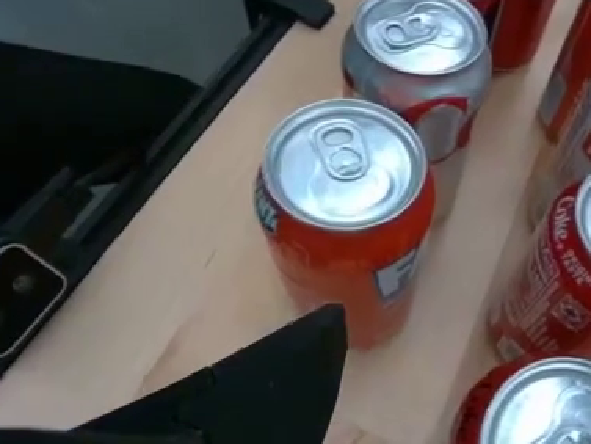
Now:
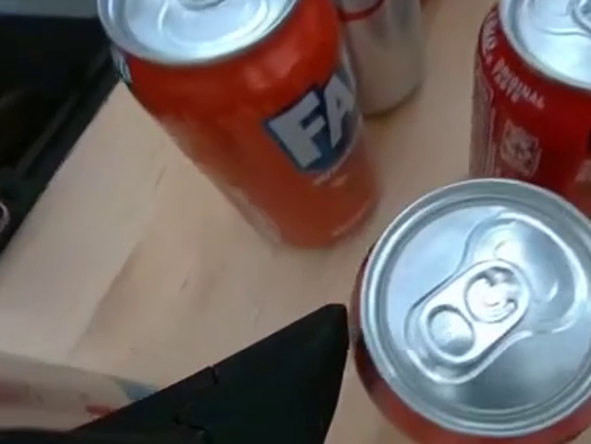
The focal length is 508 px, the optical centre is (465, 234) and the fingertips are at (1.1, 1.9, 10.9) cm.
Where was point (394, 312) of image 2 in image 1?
out of view
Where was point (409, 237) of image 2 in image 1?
[513, 397]
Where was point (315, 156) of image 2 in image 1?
[394, 289]
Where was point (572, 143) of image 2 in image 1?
out of view
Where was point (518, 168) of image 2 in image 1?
[564, 324]
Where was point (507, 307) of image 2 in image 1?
out of view
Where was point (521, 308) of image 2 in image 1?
out of view
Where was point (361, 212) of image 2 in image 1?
[399, 322]
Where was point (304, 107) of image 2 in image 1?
[403, 260]
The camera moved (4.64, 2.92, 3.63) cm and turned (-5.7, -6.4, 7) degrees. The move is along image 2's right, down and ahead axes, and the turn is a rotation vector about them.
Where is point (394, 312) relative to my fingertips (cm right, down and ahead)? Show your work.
Match in image 1: out of view, so can't triangulate
Depth ≈ 10.4 cm
Right of the camera = (x - centre x) × depth / focal length = (394 - 465) × 10.4 / 508 = -1.5 cm
Down from the camera = (y - centre y) × depth / focal length = (312 - 234) × 10.4 / 508 = 1.6 cm
Offset = (right, down, depth) - fingertips = (-1.5, 1.6, 10.4) - (1.1, 1.9, 10.9) = (-2.6, -0.3, -0.5) cm
Between the fingers? maybe
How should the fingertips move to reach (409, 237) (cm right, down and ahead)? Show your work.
Match in image 1: (513, 397)
Lens distortion: small
With the camera's turn undone = (513, 397) rotated by (5.7, 6.4, -7) degrees = (585, 335)
Disparity in x = 585 - 409 = 176 px
Pixels from centre = 585 - 465 = 120 px
Depth = (focal length × move right - pixels from centre × move ahead) / disparity = (508 × 4.64 - 120 × 3.63) / 176 = (2357.12 - 435.6) / 176 = 1921.52 / 176 = 10.9 cm
Right of the camera = (x - centre x) × depth / focal length = (409 - 465) × 10.9 / 508 = -1.2 cm
Down from the camera = (y - centre y) × depth / focal length = (237 - 234) × 10.9 / 508 = 0.1 cm
Offset = (right, down, depth) - fingertips = (-1.2, 0.1, 10.9) - (1.1, 1.9, 10.9) = (-2.3, -1.8, 0.0) cm
Between the fingers? maybe
